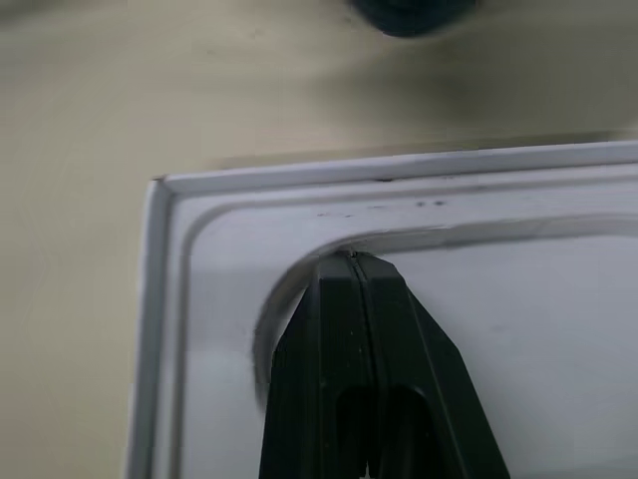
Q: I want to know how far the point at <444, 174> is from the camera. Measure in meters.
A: About 0.105 m.
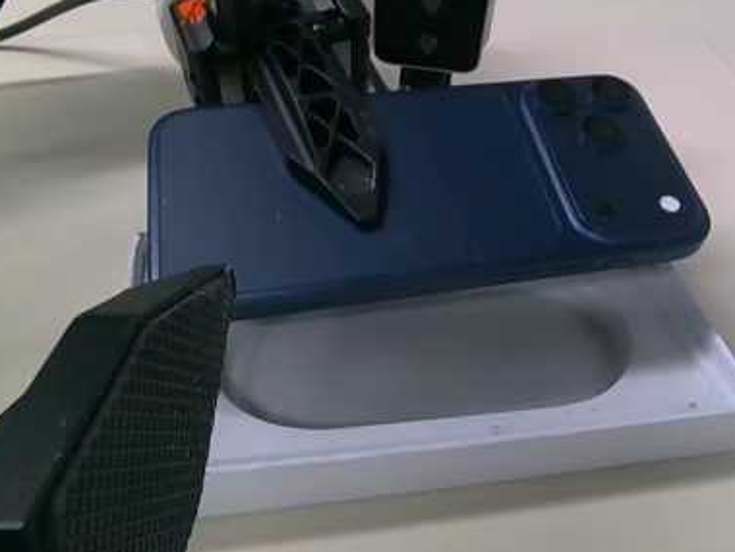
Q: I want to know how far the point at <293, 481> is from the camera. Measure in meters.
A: About 0.202 m.
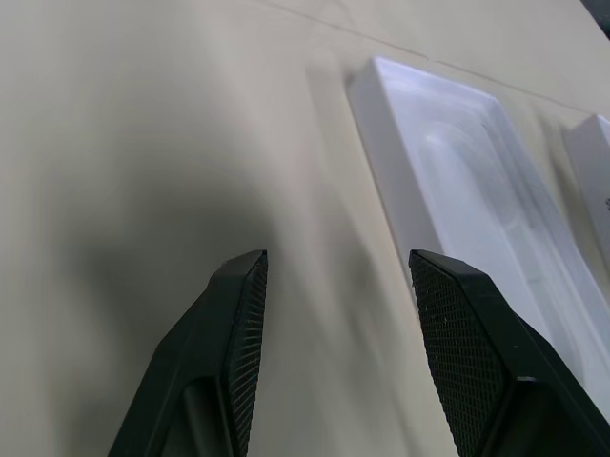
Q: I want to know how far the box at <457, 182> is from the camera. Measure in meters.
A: About 0.195 m.
